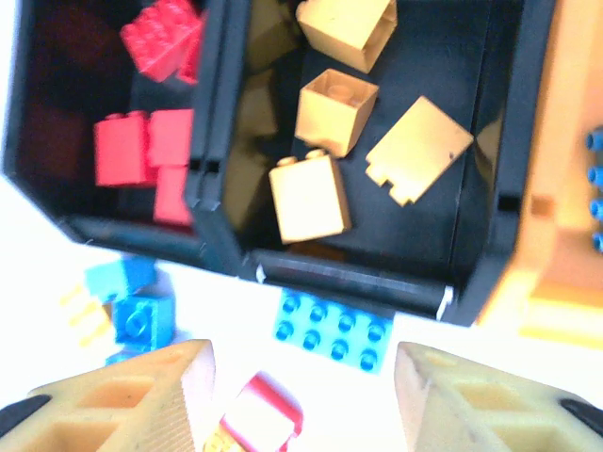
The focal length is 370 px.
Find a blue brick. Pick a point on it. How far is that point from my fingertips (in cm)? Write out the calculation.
Where the fingertips would meet: pixel (305, 358), depth ≈ 9.4 cm
Blue brick: pixel (352, 336), depth ≈ 19.7 cm
Forward = object depth − fingertip depth = 19.7 − 9.4 = 10.3 cm
Right of the fingertips ≈ 2.7 cm
Down from the fingertips ≈ 2.5 cm
Straight-line distance = √(forward² + right² + down²) = √(10.3² + 2.7² + 2.5²) = 10.9 cm
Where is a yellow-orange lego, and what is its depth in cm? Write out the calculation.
Location: (335, 105)
Edge pixels: (299, 99), (364, 124)
Size in pixels = √((364 − 299)² + (124 − 99)²) = 70 px
Actual size ≈ 3.8 cm
Depth = focal length × actual size / size in pixels = 370 × 3.8 / 70 = 20.1 cm
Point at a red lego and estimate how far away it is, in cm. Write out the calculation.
Location: (120, 136)
Edge pixels: (124, 115), (126, 185)
Size in pixels = √((126 − 124)² + (185 − 115)²) = 70 px
Actual size ≈ 4.2 cm
Depth = focal length × actual size / size in pixels = 370 × 4.2 / 70 = 22.2 cm
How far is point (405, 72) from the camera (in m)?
0.205
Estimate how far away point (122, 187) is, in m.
0.256
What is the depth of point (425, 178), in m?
0.173
